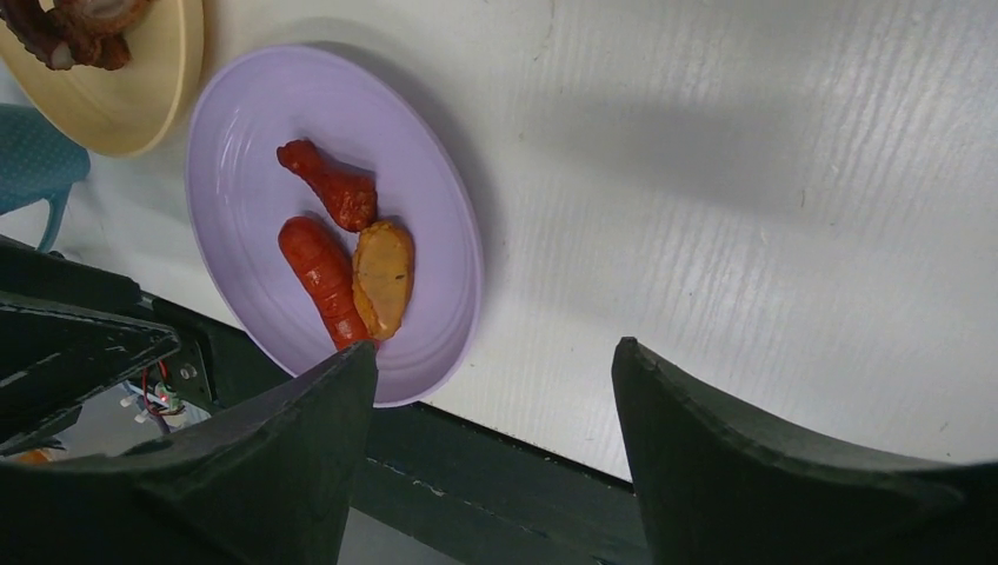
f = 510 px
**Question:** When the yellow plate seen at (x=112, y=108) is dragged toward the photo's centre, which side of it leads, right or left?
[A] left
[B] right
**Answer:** B

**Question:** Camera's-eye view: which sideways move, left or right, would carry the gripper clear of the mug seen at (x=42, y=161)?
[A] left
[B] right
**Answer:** B

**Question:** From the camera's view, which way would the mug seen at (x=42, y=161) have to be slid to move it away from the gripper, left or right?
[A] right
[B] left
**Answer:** B

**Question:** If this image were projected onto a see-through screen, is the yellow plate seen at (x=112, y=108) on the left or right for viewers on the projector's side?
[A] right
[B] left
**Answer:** B

